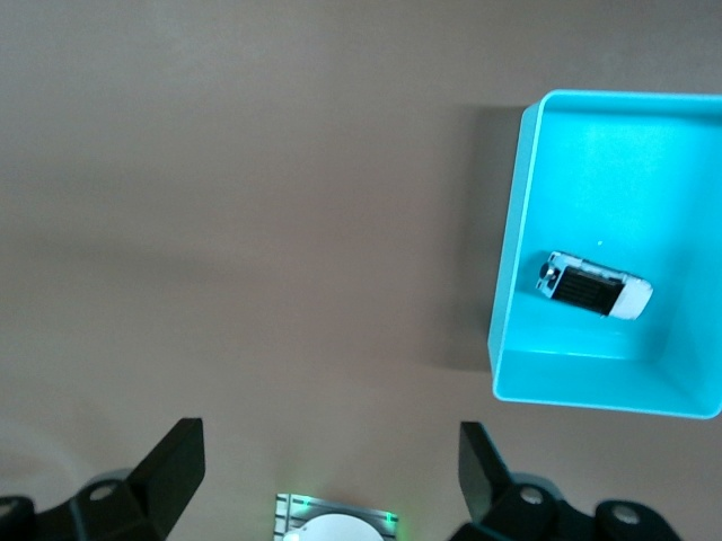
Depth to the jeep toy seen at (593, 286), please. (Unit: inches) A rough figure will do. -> Along the camera's viewing axis, the jeep toy seen at (593, 286) is 18 inches out.
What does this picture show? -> A small toy vehicle sits in a bright blue bin on a plain greyish-brown surface, with two black gripper fingers and a white rounded object at the bottom edge.
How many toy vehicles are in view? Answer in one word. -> One
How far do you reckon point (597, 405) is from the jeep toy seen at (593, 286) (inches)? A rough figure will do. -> Measured in 3D, the distance from point (597, 405) to the jeep toy seen at (593, 286) is 5 inches.
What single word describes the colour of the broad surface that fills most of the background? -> Greyish-brown
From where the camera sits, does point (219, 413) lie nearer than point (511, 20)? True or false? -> False
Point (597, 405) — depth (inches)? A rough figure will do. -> In this image, the depth of point (597, 405) is roughly 17 inches.
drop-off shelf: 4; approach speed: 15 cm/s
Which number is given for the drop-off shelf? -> The drop-off shelf is number 4.
